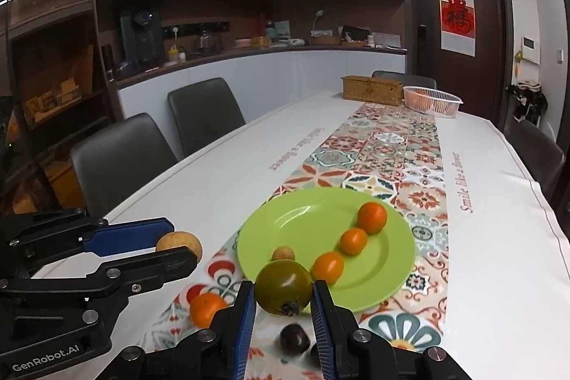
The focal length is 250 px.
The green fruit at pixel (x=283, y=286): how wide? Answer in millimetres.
Roughly 26 mm
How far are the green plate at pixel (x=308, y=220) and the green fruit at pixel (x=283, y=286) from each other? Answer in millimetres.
Roughly 252 mm
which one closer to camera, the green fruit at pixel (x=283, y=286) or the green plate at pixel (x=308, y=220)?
The green fruit
